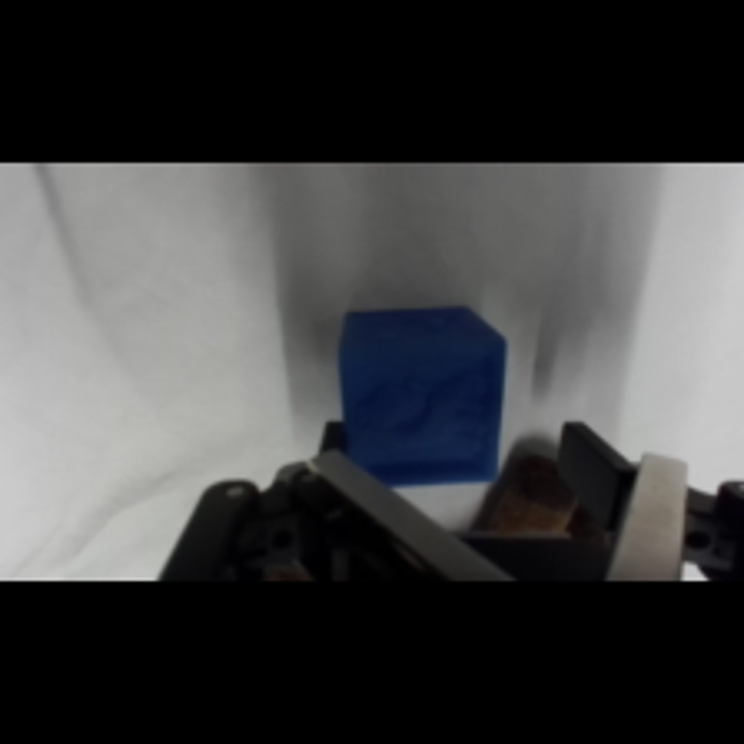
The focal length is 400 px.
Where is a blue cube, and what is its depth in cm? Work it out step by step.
Position in the image: (423, 390)
Endpoints: (343, 396), (499, 396)
Size in pixels = 499 - 343 = 156 px
True size: about 5.4 cm
Distance = focal length * true size / size in pixels = 400 * 5.4 / 156 = 13.8 cm
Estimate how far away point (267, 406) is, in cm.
18.9
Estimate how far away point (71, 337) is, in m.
0.177
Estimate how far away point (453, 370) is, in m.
0.137
